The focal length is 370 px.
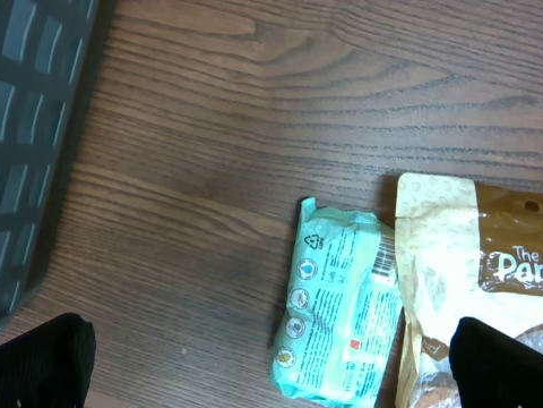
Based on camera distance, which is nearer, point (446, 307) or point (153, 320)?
point (446, 307)

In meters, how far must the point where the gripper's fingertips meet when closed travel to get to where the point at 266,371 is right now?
0.186

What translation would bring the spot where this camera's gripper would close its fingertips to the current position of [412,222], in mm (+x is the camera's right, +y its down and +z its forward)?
(83, -23, 116)

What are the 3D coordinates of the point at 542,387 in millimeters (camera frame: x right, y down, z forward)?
(48, 33, 65)

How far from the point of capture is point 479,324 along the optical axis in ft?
0.283

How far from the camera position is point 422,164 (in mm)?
243

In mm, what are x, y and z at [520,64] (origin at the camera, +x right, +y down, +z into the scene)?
(160, -90, 235)

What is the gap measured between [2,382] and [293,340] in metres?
0.179

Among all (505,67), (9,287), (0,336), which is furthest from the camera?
(0,336)

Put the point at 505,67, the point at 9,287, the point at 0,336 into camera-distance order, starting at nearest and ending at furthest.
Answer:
the point at 9,287 → the point at 505,67 → the point at 0,336

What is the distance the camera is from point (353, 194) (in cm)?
24.7

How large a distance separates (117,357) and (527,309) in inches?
10.58

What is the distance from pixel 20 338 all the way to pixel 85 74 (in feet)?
0.672

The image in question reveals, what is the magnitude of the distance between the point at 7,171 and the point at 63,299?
0.421 feet

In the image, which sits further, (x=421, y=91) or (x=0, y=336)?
(x=0, y=336)

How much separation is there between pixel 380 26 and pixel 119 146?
193mm

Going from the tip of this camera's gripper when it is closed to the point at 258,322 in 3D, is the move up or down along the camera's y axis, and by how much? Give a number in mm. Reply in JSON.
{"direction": "down", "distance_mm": 49}

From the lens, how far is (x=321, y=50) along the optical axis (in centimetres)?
24.2

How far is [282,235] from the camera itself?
9.92 inches

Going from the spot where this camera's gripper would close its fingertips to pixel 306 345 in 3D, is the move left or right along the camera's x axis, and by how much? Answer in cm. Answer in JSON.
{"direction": "right", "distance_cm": 2.3}

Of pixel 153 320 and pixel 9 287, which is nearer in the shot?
pixel 9 287

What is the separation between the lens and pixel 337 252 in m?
0.226

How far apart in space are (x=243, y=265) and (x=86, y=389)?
0.533 feet

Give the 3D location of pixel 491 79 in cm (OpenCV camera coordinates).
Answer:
(14.2, -8.0, 23.7)

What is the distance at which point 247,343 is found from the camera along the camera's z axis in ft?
0.851

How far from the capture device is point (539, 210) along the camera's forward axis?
0.212 meters

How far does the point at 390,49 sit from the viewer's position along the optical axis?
23.9 centimetres
